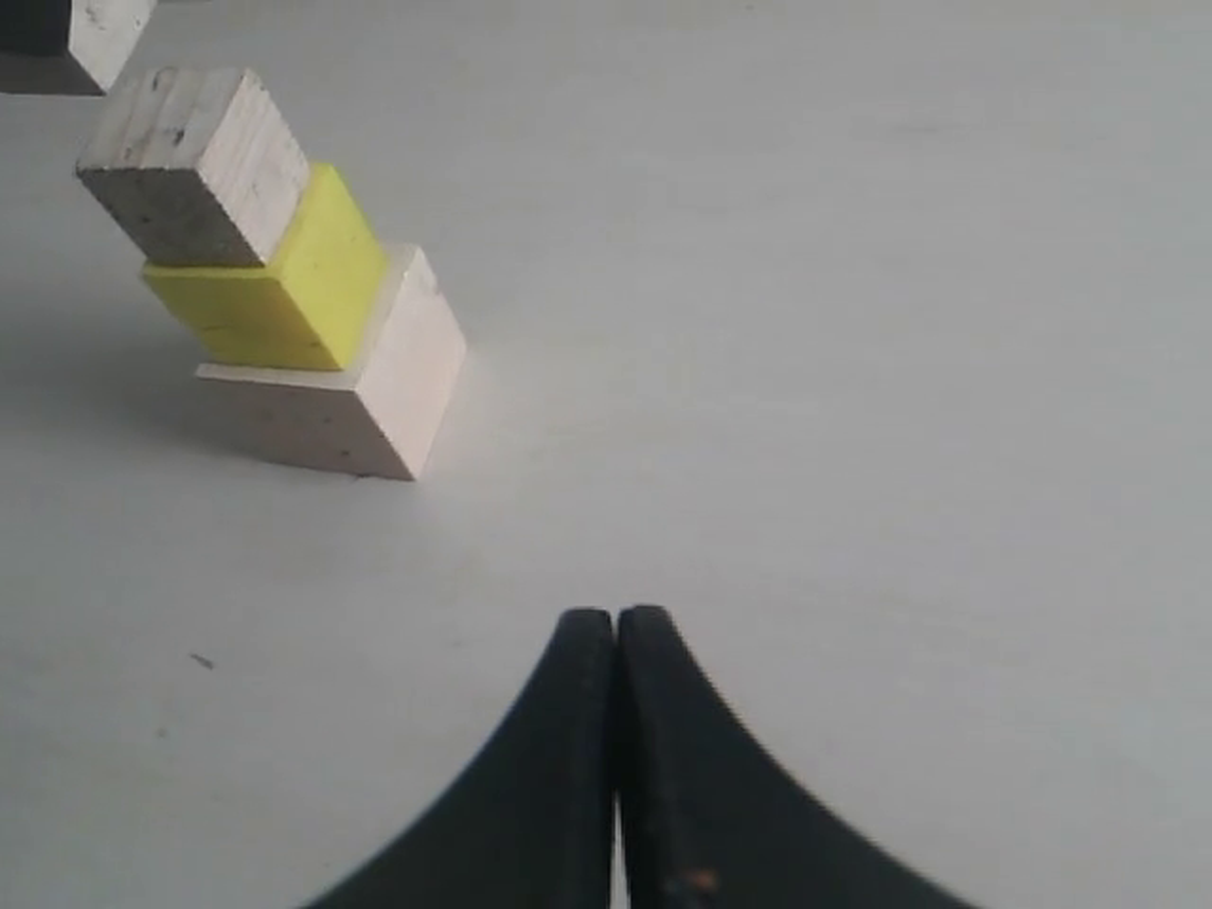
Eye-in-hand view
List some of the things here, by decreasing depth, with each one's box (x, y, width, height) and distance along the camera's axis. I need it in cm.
1. wooden block: [197, 246, 269, 233]; 41.0 cm
2. yellow block: [142, 165, 246, 206]; 36.3 cm
3. wooden block: [76, 68, 233, 199]; 30.5 cm

